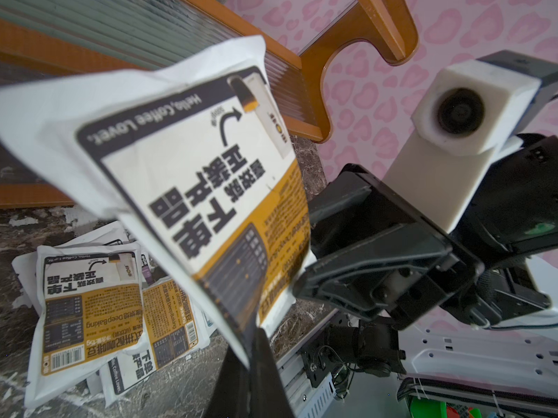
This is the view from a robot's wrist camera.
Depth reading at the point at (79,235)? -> Estimated at 234 mm.
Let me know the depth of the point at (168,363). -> It's about 245 mm away.
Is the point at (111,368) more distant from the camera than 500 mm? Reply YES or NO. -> NO
